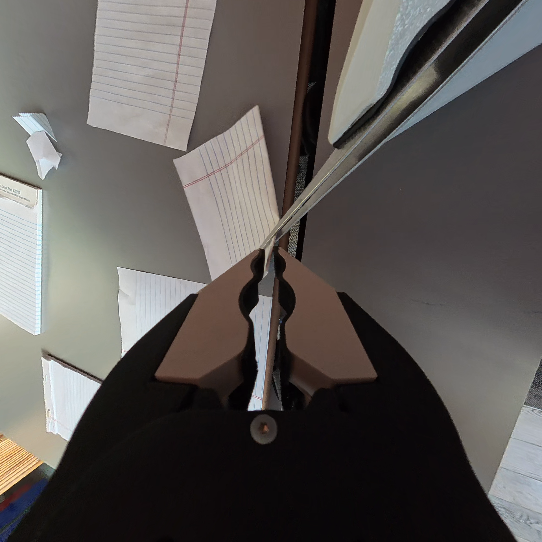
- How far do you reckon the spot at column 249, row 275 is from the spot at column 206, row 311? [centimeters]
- I get 2.8 cm.
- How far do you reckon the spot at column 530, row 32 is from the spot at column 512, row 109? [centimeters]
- I get 7.9 cm.
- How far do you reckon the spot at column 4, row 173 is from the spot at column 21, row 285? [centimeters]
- I get 14.8 cm.
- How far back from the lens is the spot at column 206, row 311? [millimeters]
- Its depth is about 87 mm.
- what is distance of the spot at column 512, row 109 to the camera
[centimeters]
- I'd say 12.8 cm.
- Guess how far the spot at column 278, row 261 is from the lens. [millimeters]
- The camera is 123 mm from the spot at column 278, row 261.
